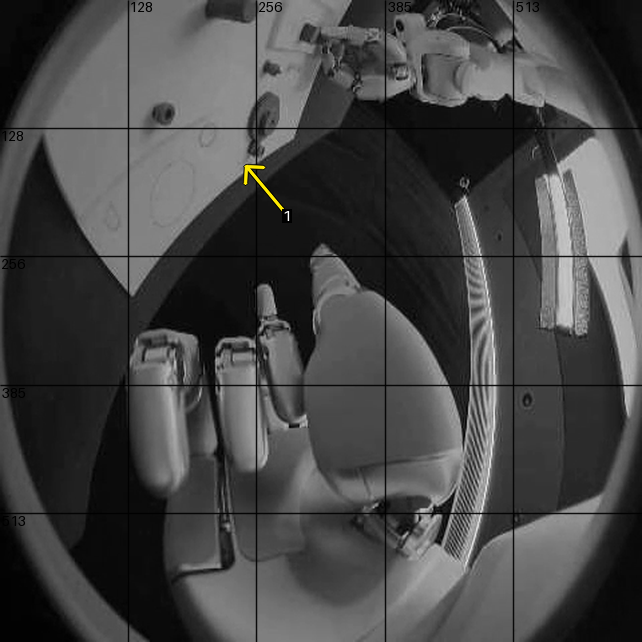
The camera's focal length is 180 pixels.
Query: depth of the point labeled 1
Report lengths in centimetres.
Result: It's 24.9 cm away.
